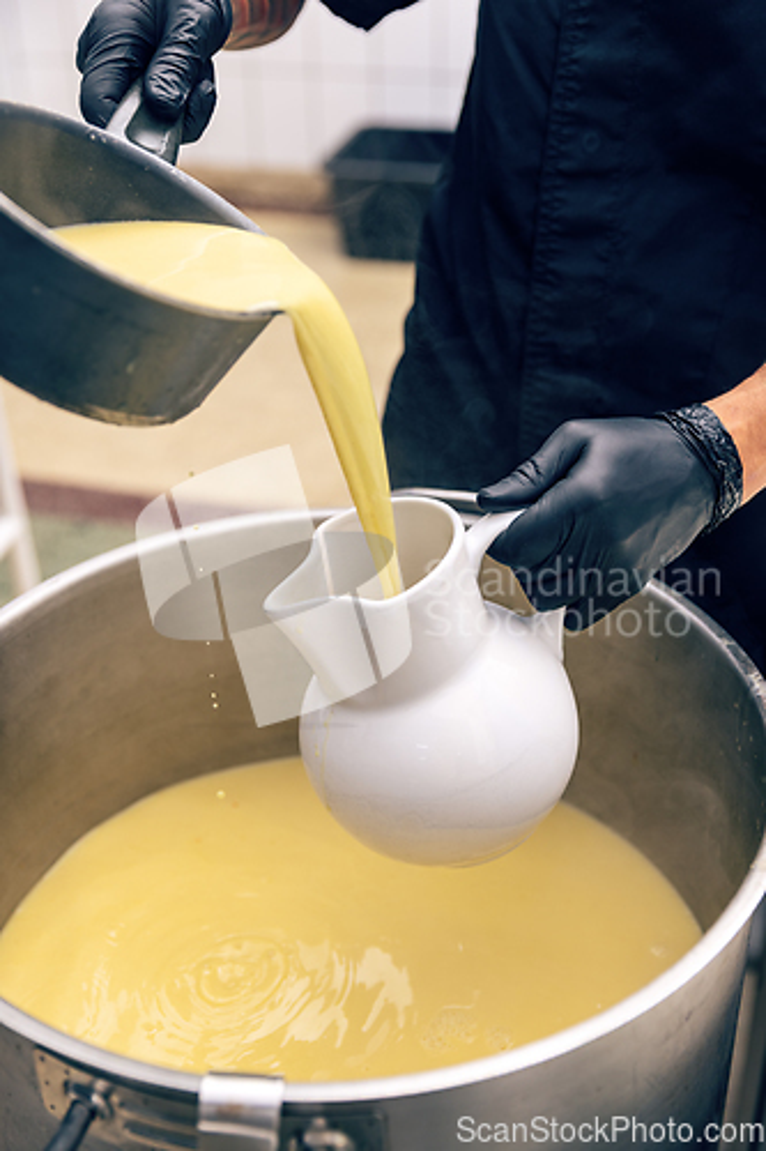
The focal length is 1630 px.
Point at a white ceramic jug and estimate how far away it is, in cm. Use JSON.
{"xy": [431, 696], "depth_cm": 85.5}
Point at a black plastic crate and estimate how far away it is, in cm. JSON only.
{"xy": [385, 189], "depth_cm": 305.1}
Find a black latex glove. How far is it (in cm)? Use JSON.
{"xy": [601, 512], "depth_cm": 86.8}
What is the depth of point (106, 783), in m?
1.113
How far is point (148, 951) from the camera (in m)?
1.019
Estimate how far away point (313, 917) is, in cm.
103.6
